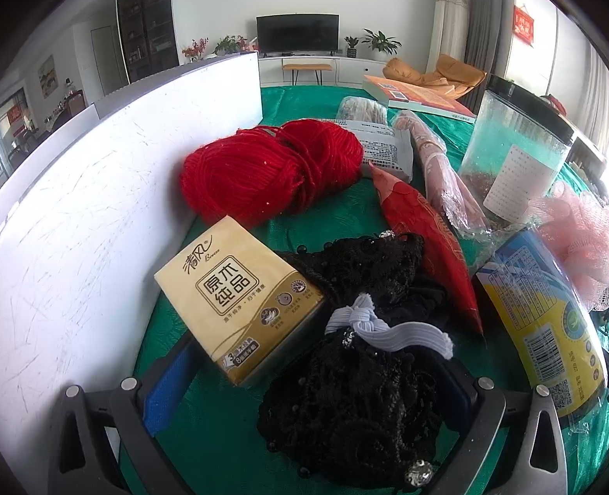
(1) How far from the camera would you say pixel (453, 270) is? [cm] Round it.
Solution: I'd say 10 cm.
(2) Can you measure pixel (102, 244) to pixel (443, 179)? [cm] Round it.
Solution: Looks like 20 cm.
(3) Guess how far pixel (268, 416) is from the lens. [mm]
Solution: Roughly 69 mm from the viewpoint.
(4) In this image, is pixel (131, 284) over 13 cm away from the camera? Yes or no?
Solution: No
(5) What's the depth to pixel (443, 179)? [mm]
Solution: 146 mm.
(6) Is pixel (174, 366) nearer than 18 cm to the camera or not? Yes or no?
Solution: Yes
